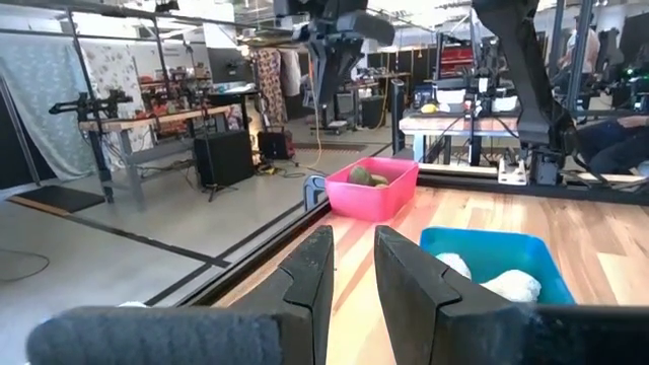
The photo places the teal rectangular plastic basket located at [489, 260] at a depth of 0.38 meters.
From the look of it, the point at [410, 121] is 1.77 meters from the camera.
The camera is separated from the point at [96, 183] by 4.04 meters.
